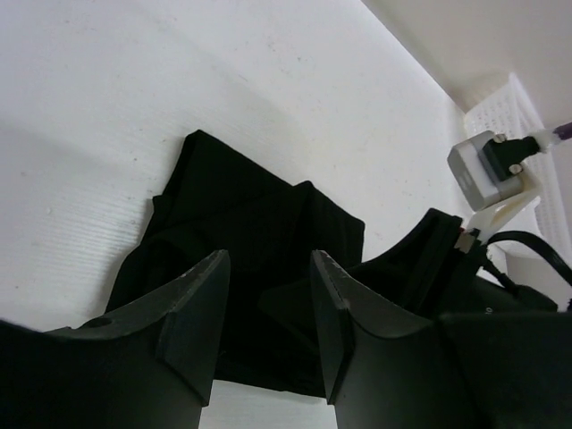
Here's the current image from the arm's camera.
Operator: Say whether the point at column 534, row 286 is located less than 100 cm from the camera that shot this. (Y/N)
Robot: Y
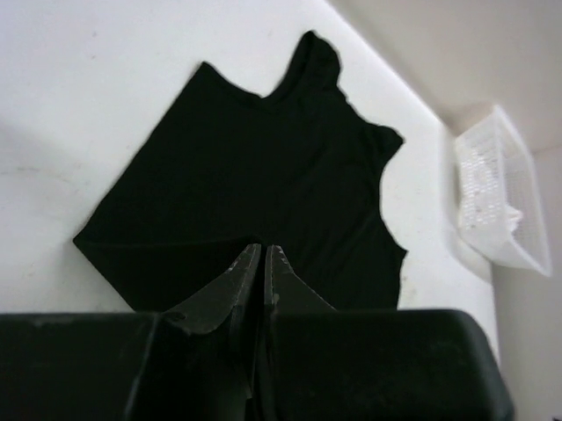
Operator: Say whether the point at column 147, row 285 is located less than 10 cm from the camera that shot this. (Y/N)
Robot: N
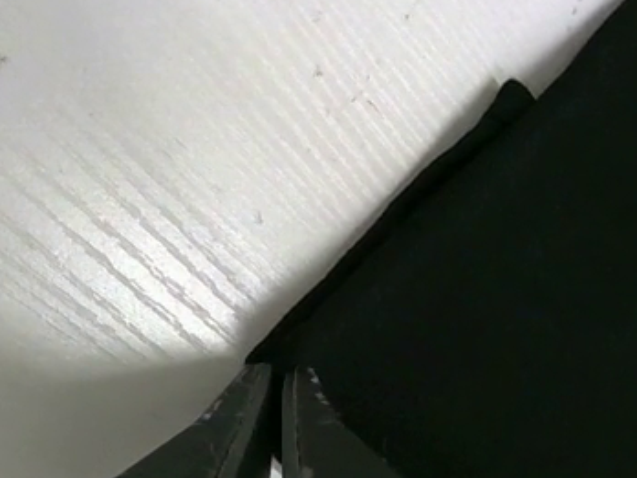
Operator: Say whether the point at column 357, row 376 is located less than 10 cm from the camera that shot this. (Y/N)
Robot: N
